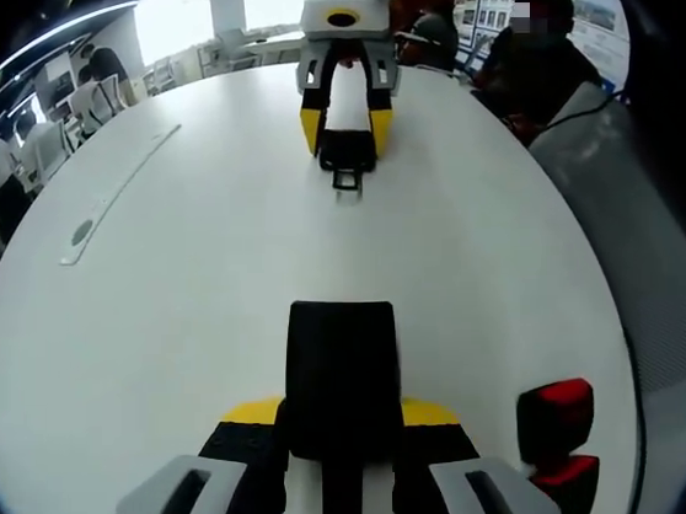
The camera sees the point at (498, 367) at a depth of 12.8 cm.
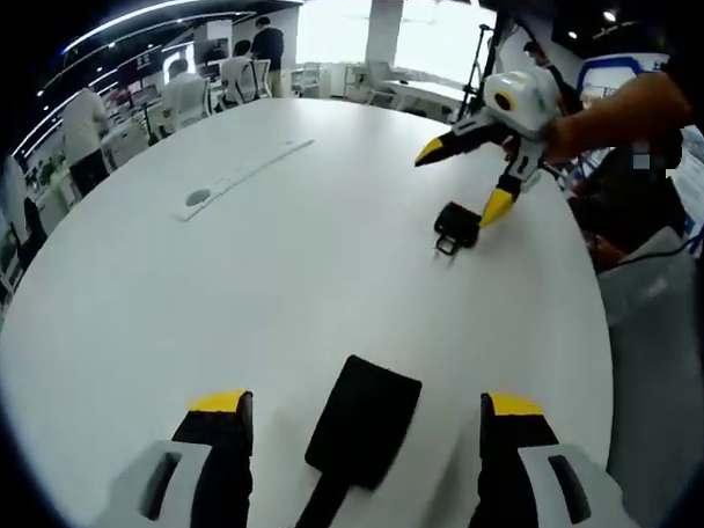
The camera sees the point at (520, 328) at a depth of 19.5 cm.
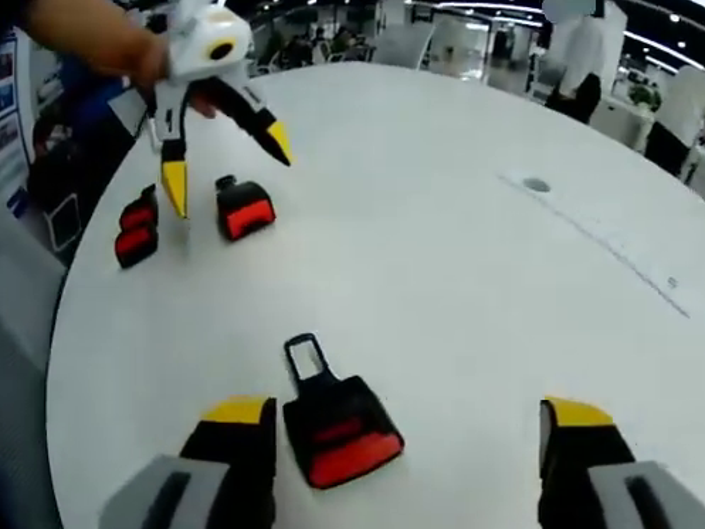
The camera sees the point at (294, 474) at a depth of 12.8 cm.
